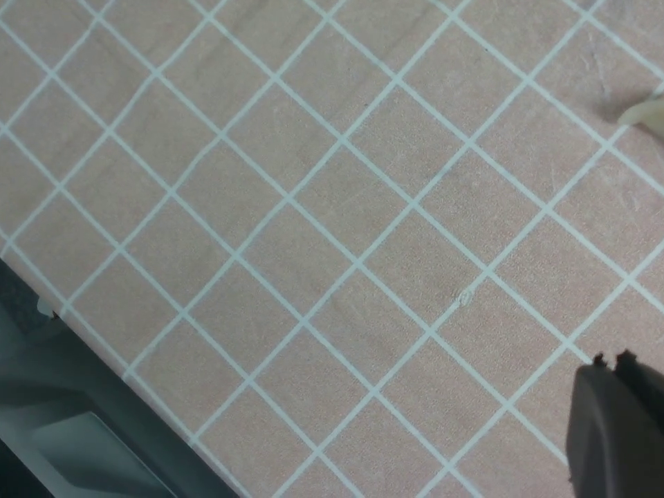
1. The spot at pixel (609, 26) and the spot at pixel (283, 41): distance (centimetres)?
Straight line: 15.9 cm.
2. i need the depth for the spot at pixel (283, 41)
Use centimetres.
It's about 32.6 cm away.
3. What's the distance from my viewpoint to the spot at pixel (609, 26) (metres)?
Approximately 0.293 m.
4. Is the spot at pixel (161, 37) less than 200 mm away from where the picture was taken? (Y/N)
N.
